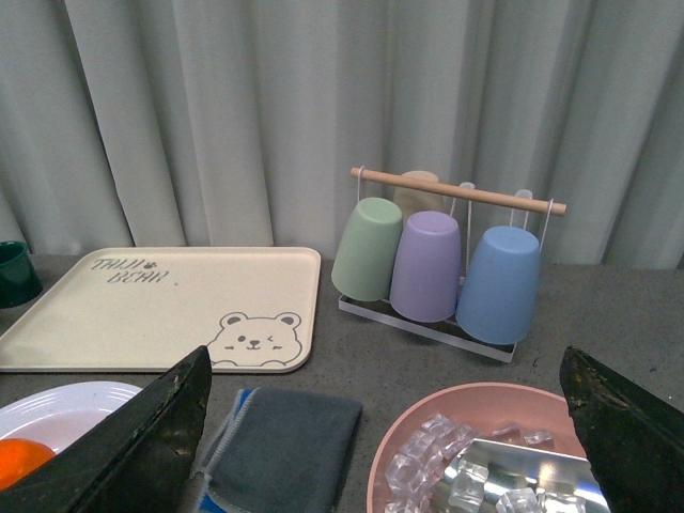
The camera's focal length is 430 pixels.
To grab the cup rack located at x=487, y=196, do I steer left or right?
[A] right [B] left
A
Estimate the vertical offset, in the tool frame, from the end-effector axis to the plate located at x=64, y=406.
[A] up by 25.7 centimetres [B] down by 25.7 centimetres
B
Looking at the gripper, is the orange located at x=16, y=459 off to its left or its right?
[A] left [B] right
A
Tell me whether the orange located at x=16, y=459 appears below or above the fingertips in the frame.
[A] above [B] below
B
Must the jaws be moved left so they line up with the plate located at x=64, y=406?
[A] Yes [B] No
A
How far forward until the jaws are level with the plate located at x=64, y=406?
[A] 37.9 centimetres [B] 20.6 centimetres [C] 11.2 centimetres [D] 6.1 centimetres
B
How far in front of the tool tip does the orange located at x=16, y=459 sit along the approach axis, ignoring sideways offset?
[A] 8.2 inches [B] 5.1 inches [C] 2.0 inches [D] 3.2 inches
B
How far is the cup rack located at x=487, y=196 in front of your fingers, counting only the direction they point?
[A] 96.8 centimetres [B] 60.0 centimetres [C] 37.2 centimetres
C
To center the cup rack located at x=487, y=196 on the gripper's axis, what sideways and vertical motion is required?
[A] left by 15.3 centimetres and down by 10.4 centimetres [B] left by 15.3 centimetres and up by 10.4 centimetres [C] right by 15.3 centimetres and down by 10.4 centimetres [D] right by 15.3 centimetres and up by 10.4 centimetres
C
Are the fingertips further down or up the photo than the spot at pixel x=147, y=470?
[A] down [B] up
B
